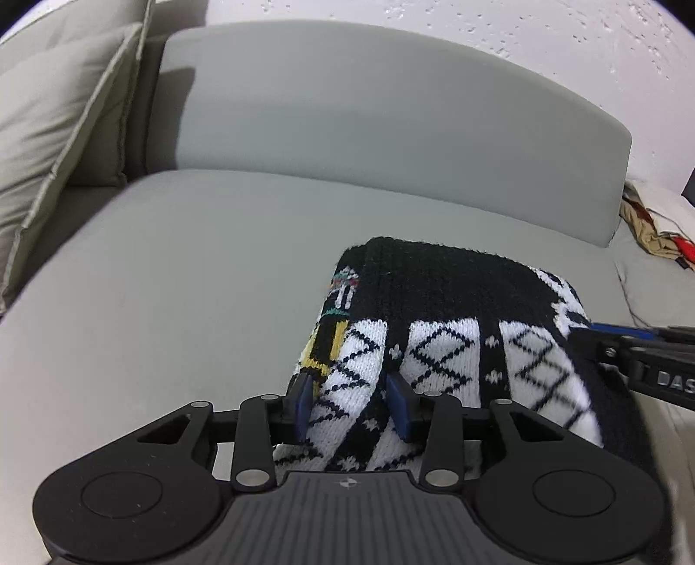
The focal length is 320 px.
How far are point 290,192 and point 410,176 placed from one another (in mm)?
193

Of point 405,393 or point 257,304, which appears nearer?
point 405,393

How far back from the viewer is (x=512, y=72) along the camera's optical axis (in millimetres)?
378

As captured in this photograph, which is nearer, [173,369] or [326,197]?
[173,369]

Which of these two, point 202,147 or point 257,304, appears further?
point 202,147

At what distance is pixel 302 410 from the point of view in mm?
107

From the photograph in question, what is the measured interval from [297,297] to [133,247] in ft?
0.688

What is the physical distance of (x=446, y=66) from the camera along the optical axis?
1.275 ft

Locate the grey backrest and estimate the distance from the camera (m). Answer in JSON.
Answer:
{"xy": [369, 109], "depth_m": 0.435}

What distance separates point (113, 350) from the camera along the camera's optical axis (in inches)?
8.28

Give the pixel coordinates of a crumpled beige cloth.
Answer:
(652, 230)

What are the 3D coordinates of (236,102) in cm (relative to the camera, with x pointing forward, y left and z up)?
(43.7, 18.9, 32.6)

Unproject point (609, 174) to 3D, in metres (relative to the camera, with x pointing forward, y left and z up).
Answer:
(0.424, -0.482, 0.235)

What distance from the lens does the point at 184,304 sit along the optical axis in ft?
0.840

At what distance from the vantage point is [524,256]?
1.233 feet

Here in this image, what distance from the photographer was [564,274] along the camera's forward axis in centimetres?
36.5

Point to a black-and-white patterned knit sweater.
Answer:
[456, 313]

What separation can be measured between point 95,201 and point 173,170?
0.533 feet

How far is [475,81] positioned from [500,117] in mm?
71

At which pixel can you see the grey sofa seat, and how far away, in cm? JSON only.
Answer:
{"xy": [174, 283], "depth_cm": 27.4}

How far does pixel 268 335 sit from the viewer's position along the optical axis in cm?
24.5
